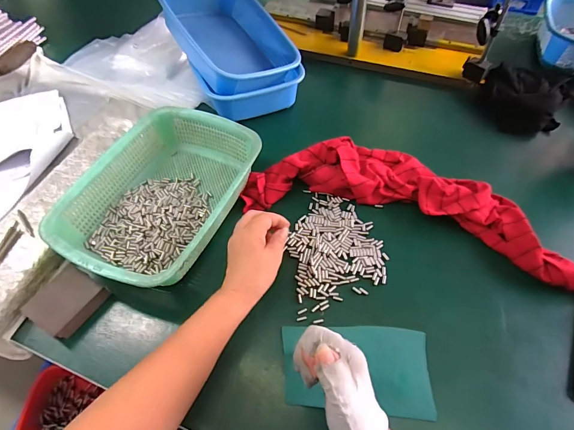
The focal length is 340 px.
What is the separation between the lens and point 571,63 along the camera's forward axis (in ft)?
2.374

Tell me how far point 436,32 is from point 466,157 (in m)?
0.397

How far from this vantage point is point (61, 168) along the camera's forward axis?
1.878 ft

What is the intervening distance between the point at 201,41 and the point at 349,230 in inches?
21.58

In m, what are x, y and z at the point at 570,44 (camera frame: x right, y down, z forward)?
(0.603, -0.364, 0.702)

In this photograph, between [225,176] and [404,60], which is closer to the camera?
[225,176]

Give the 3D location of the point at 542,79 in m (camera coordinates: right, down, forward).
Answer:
(0.517, -0.274, 0.668)

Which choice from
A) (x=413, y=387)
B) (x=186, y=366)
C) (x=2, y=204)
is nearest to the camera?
(x=186, y=366)

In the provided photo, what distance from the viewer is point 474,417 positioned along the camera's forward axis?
382 mm

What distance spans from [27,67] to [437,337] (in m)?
1.022

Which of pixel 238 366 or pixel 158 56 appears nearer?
pixel 238 366

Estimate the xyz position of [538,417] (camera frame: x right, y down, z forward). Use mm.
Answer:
(286, 231, 376)

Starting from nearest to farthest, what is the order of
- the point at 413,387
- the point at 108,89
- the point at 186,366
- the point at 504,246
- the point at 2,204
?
1. the point at 186,366
2. the point at 413,387
3. the point at 504,246
4. the point at 2,204
5. the point at 108,89

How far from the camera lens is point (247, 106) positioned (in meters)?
0.678

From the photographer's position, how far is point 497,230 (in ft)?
1.629

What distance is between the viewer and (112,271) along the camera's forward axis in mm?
418

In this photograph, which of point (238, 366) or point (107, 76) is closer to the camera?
point (238, 366)

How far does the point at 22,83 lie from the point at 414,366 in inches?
38.11

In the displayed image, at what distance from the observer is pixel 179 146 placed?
0.623 metres

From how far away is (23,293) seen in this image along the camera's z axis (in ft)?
1.492

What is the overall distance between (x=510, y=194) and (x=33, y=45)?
43.95 inches

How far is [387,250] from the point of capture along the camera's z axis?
0.506m

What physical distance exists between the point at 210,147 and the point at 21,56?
594mm
